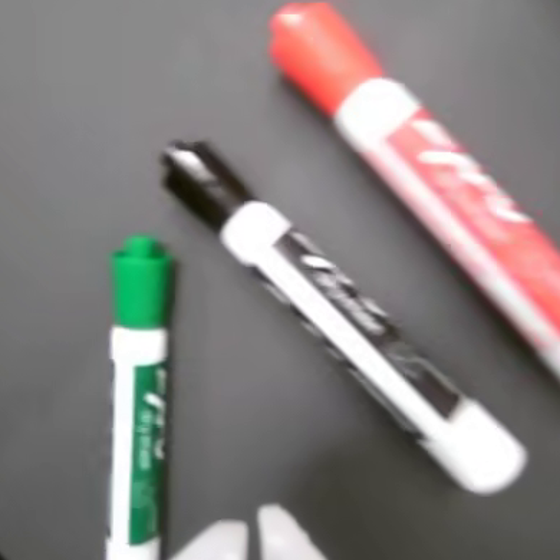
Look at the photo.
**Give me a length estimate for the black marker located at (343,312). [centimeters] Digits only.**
13.3

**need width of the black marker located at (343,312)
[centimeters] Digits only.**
1.8

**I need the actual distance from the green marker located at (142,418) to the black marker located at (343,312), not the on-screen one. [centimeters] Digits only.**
7.8

